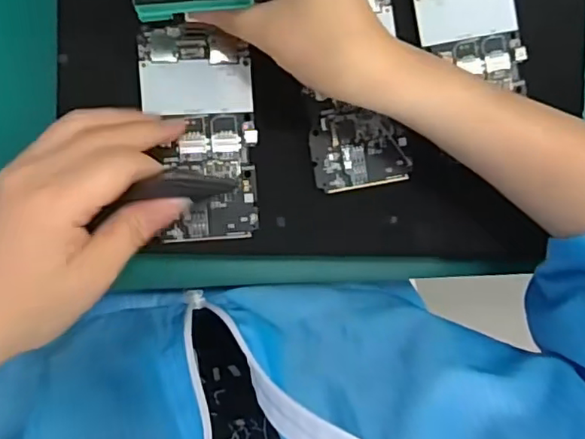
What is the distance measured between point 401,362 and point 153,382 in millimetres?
130

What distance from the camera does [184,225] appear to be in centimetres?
35.8

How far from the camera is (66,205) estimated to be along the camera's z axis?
0.829ft

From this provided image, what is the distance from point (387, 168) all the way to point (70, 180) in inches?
8.07

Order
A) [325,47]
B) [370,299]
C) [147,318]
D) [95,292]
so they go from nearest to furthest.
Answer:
[95,292] < [325,47] < [147,318] < [370,299]

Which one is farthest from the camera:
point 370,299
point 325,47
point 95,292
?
point 370,299

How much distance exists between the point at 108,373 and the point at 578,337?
0.820ft

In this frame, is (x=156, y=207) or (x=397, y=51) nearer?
(x=156, y=207)

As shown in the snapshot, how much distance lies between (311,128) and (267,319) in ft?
0.40

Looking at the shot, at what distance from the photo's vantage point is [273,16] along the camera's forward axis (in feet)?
1.00

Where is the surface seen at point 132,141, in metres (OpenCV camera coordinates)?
(-0.079, -0.039, 0.289)

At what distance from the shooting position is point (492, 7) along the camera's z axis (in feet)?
1.28

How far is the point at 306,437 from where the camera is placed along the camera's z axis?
236 millimetres

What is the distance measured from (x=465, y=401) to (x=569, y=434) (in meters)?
0.05

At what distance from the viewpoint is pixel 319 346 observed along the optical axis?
0.34 meters

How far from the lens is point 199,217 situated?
0.36 metres

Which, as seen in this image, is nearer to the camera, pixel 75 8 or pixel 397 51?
pixel 397 51

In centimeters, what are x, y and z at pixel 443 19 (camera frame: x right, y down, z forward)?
(9.7, -12.8, 38.3)

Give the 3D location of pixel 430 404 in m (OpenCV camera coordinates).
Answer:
(0.067, 0.090, 0.286)

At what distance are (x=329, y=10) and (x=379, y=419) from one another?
0.663 feet

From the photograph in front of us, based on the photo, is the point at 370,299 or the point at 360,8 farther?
the point at 370,299

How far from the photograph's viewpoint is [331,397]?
0.969 ft

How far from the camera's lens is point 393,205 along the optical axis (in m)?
0.39
